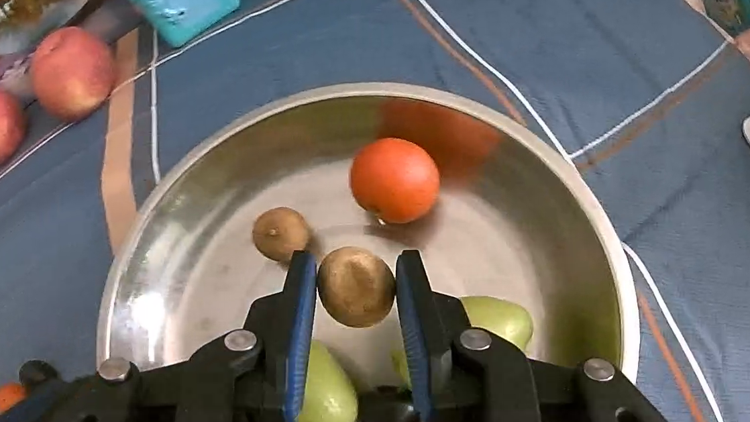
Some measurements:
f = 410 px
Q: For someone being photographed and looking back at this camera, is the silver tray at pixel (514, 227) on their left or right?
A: left
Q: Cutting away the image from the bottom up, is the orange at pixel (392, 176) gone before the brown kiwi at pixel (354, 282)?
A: no
